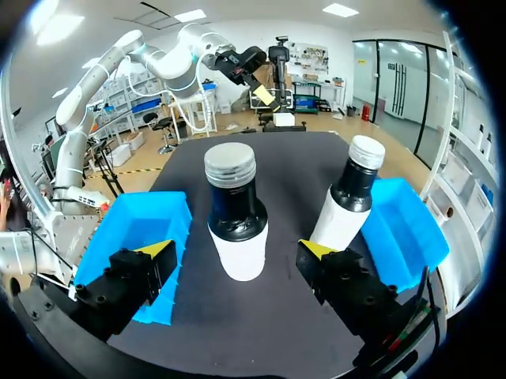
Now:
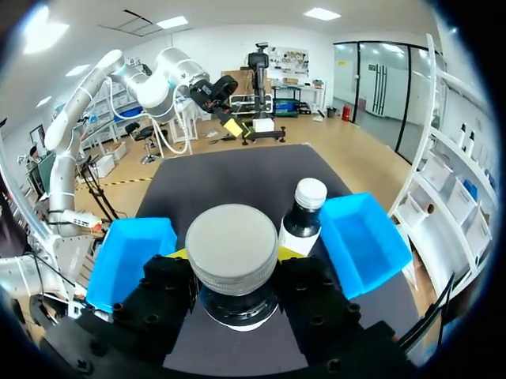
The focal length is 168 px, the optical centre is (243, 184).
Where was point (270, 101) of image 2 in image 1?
[291, 96]
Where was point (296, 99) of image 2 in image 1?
[317, 95]
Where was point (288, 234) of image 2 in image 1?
[338, 206]
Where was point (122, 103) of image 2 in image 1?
[140, 94]
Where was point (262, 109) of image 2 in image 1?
[283, 103]
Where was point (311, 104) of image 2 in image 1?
[331, 102]
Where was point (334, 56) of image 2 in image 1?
[353, 54]
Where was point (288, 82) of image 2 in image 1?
[308, 78]
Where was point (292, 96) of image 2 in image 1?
[313, 93]
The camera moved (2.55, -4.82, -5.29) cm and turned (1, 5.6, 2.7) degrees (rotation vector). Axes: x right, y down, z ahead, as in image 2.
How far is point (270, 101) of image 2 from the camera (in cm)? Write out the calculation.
Same point in image 1: (291, 96)
Lens distortion: too large to triangulate
Depth ≈ 333.5 cm
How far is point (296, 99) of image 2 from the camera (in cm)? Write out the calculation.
Same point in image 1: (317, 95)
Lens distortion: too large to triangulate
Depth ≈ 369.1 cm
